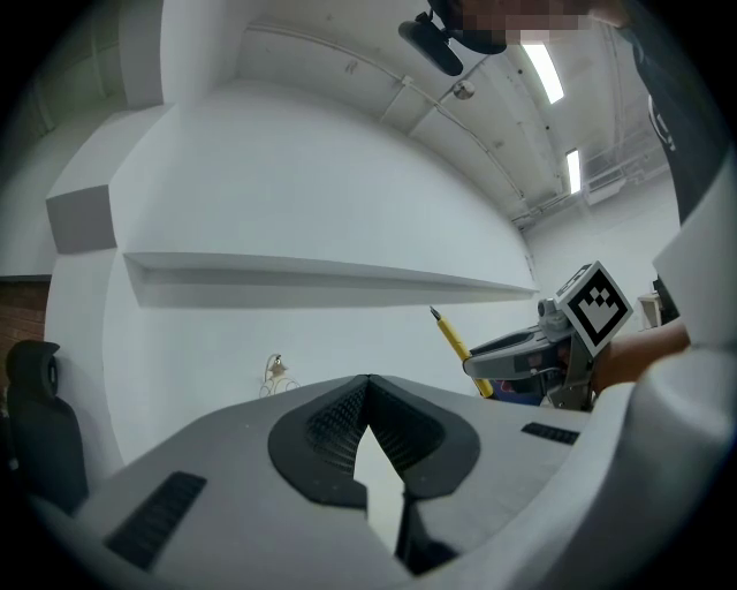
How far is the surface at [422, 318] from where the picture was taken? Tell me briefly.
0.972 m or so.
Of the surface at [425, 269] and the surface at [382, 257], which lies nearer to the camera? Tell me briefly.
The surface at [382, 257].
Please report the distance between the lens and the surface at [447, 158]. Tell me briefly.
Somewhere near 1.634 m.
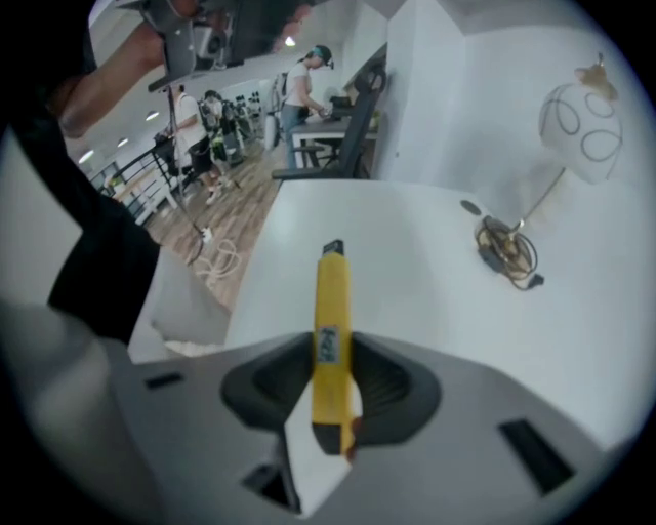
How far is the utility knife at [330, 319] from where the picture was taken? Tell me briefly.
0.111 m or so.
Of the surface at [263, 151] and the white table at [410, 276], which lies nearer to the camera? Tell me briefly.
The white table at [410, 276].
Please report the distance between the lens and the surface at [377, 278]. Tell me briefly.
Somewhere near 0.210 m.
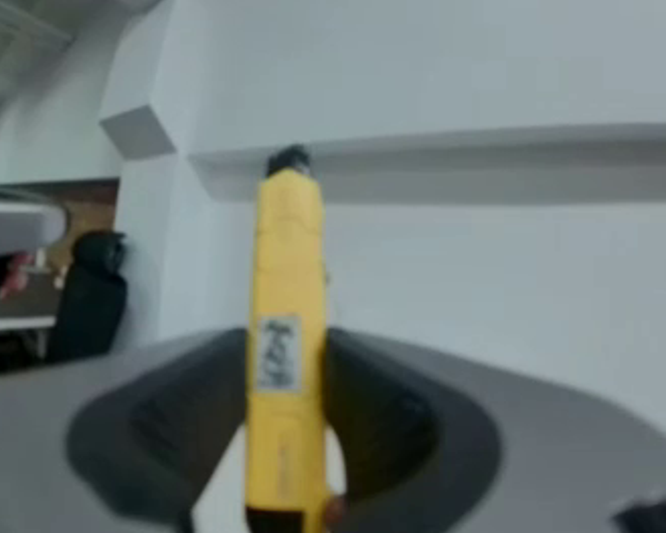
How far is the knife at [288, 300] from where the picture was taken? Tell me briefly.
0.117 m or so.
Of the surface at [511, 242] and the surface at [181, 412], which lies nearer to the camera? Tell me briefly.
The surface at [181, 412].
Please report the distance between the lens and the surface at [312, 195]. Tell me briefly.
Somewhere near 0.127 m.
